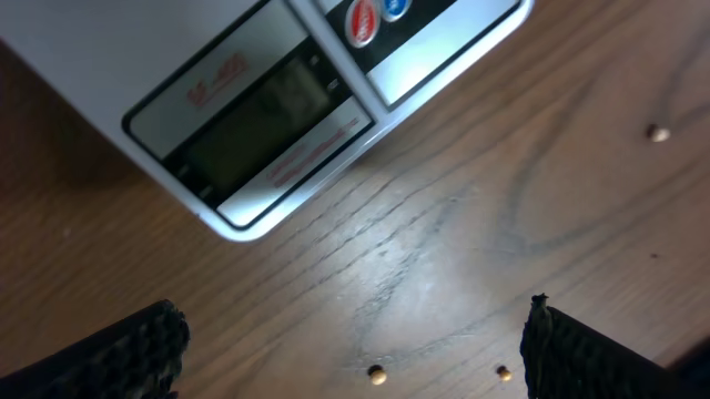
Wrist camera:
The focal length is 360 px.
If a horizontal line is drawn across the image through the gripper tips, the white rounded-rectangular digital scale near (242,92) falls above it.
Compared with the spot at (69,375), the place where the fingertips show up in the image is higher.
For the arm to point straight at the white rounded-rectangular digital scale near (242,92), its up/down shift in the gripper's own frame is 2.0 inches up.
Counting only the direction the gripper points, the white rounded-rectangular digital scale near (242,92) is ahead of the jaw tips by 2.1 inches.
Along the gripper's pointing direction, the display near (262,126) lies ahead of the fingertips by 2.2 inches.
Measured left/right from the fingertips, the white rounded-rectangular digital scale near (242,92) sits 1.5 inches left.
